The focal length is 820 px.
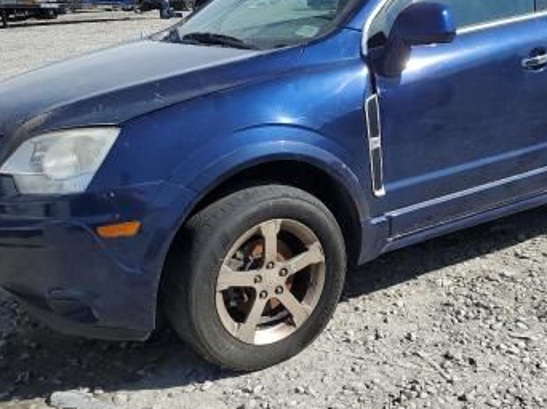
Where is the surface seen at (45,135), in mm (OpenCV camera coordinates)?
(-867, -267, 3191)

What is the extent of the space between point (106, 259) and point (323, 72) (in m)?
1.19

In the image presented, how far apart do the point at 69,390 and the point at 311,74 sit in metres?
1.64

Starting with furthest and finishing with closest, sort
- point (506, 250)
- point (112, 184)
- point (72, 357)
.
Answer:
point (506, 250)
point (72, 357)
point (112, 184)

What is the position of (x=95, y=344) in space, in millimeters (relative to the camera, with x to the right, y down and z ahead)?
(-815, 640, 3860)

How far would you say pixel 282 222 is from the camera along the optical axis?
3.39 m

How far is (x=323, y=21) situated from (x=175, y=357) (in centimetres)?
164

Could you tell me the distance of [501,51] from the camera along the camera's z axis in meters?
3.92

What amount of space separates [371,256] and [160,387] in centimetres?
109

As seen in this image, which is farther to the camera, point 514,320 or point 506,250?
point 506,250

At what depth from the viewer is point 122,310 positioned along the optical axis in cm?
320

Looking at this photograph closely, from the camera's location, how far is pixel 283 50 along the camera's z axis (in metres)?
3.54

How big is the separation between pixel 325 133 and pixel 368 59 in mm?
417

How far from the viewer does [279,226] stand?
3391mm

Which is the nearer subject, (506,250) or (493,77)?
(493,77)

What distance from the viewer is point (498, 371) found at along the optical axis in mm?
3361

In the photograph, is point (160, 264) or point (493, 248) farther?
point (493, 248)

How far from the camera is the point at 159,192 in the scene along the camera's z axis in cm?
312

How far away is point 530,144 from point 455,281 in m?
0.81

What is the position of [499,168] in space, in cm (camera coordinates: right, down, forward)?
(112, -18, 403)

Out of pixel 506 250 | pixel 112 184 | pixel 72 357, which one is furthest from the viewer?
pixel 506 250

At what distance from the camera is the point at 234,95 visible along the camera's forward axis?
3.29m

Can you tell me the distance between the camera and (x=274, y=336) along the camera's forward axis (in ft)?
11.5
